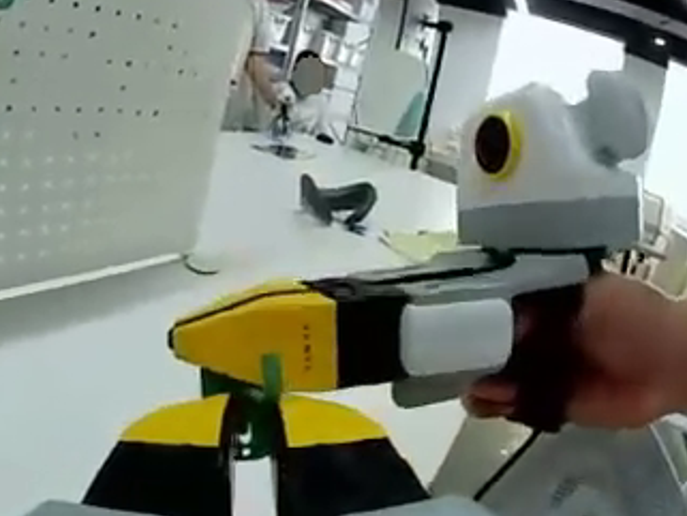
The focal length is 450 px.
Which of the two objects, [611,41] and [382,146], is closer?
[382,146]

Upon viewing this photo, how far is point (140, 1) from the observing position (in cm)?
36.8

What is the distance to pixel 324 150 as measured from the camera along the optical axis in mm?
1856

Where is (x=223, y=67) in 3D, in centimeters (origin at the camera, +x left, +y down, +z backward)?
(14.7, -24.0, -52.1)

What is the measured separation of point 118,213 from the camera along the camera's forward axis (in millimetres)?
473

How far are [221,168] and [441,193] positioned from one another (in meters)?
0.852

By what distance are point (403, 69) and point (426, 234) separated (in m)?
1.317

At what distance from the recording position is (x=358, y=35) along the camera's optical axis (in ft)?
15.546

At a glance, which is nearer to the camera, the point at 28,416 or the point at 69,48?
the point at 28,416

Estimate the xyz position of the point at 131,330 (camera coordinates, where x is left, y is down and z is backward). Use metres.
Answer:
(0.211, 0.080, -0.422)

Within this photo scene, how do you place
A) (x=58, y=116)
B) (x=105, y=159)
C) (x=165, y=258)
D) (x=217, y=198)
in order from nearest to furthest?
(x=58, y=116)
(x=105, y=159)
(x=165, y=258)
(x=217, y=198)

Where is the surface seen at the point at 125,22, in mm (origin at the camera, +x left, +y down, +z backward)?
(211, -233, -367)

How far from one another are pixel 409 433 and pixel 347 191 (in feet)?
2.167

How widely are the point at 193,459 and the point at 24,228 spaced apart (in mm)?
412

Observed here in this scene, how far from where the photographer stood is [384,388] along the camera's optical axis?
1.548ft

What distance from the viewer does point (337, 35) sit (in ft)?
14.774

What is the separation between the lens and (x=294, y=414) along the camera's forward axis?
9.5 centimetres

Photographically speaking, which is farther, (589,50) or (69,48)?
(589,50)

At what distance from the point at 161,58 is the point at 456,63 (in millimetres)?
5646

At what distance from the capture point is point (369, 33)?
15.578ft

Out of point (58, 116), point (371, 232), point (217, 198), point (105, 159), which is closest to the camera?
point (58, 116)

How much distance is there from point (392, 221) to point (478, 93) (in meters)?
4.871

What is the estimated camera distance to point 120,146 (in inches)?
17.12
